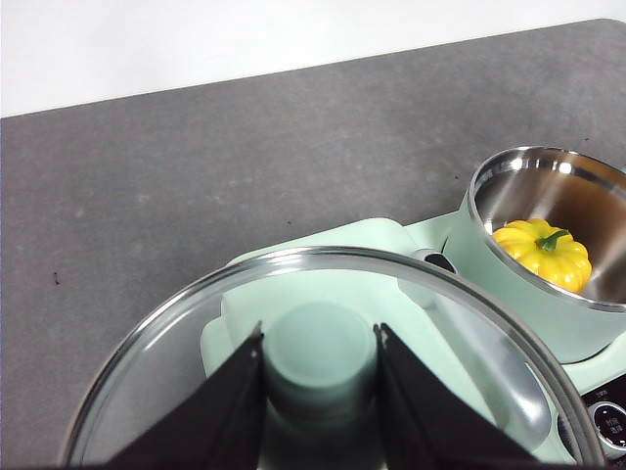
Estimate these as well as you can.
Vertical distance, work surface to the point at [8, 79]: 2.0 inches.
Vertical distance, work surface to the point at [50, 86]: 1.2 inches.
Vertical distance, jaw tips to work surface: 9.9 inches.
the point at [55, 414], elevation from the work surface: 0.0 inches.
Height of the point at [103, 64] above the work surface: 1.9 inches.
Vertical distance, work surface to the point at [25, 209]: 0.0 inches.
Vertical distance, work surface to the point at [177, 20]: 3.6 inches.
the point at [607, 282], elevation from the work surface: 3.1 inches.
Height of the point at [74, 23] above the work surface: 4.1 inches.
